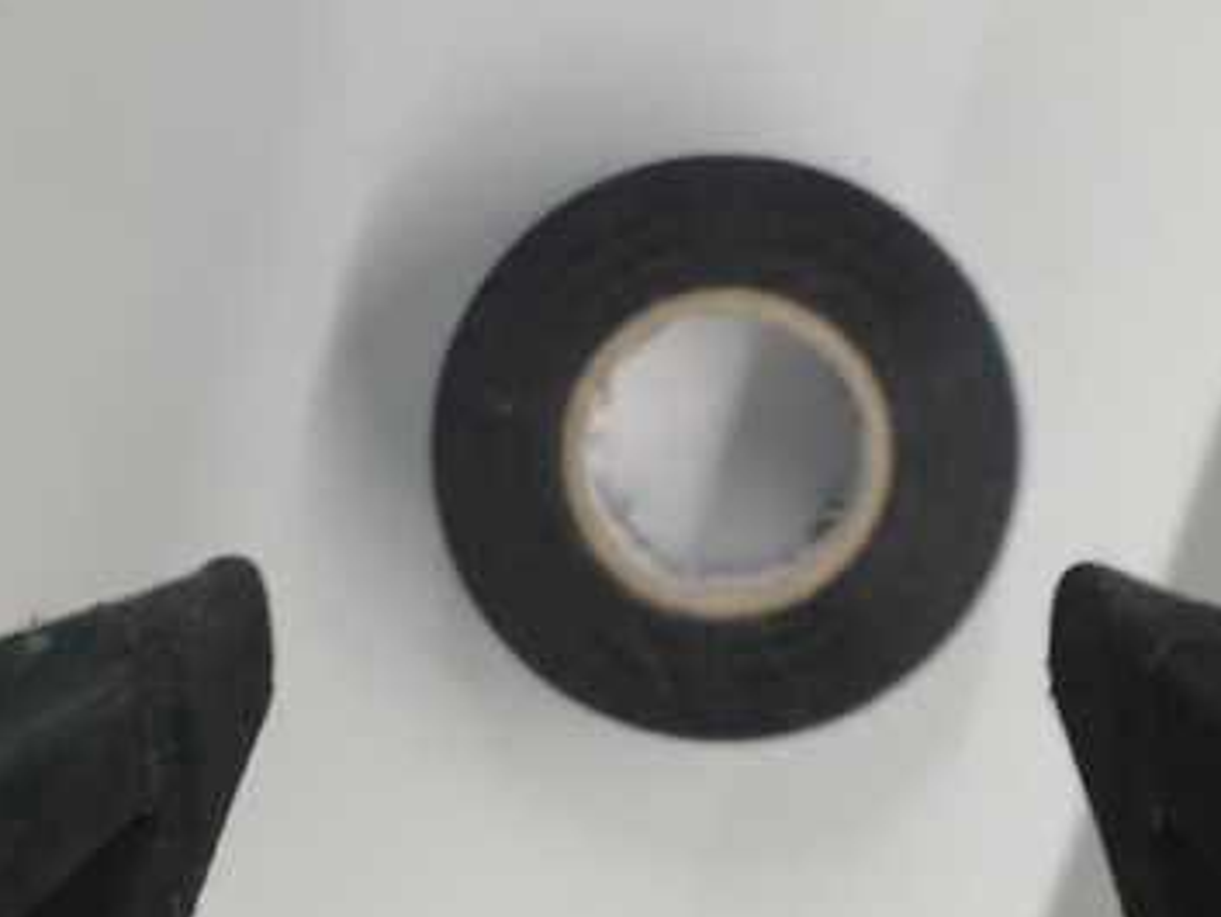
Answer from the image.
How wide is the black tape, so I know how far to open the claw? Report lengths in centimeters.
6.4cm

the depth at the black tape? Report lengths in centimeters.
23.9cm from the camera.

